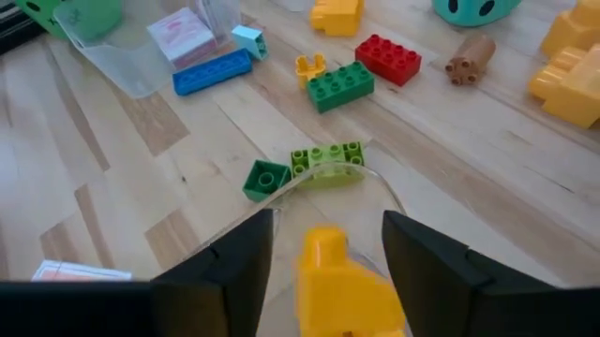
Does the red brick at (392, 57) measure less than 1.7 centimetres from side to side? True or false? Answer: false
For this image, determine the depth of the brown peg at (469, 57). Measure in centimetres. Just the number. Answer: 28.4
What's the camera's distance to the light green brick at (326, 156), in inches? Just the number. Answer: 10.5
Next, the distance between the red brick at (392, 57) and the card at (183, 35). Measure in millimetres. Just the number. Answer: 272
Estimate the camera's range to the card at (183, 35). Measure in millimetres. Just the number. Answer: 401
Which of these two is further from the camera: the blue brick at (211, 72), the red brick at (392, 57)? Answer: blue brick
